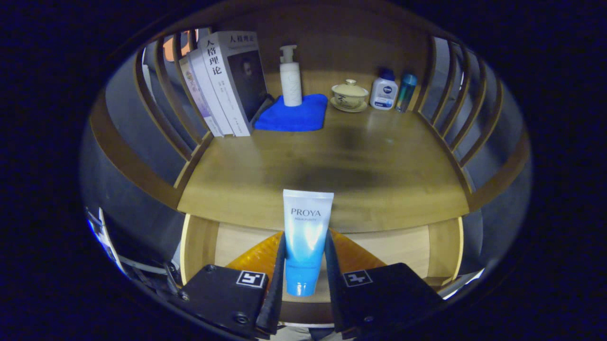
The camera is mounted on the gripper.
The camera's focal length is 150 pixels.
Q: At what distance from the camera does pixel 307,148 appear? Report lengths in millimetres.
A: About 247 millimetres from the camera.
Q: Can you tell how far pixel 355,208 is from the camera? Report lengths in millimetres.
A: Maybe 180 millimetres.
Q: Estimate the extra distance from the camera to pixel 331,123 compared with pixel 219,178. Report lengths in millimetres.
A: About 70 millimetres further away.
Q: If I drew a straight line from pixel 307,148 to pixel 219,178, how long would it be? Report lengths in millimetres.
A: Looks like 157 millimetres.
Q: Not the pixel distance, the real one: how far is pixel 285,170 from pixel 279,212? Report lengths in millimetres.
A: Just about 73 millimetres.
Q: Checking: how far is pixel 421,219 from my camera right now? Report lengths in millimetres.
A: 158 millimetres from the camera.
